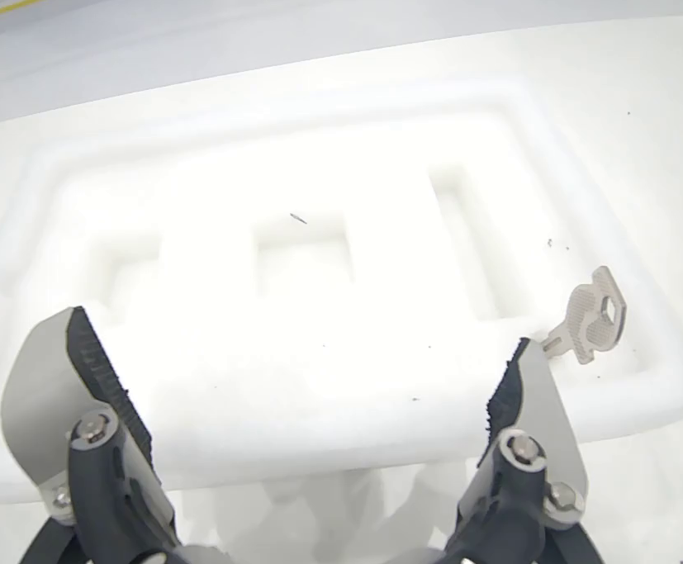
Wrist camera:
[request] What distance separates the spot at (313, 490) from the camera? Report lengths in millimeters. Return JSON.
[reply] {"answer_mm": 162}
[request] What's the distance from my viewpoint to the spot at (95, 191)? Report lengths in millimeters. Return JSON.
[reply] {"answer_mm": 216}
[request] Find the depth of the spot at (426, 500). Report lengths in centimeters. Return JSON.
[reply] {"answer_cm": 15.9}
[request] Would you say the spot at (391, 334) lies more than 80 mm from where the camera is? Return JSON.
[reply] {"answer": true}
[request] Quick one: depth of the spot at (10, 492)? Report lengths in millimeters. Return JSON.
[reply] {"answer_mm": 130}
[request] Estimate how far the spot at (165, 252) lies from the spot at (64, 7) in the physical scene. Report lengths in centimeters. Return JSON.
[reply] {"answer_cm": 258.6}
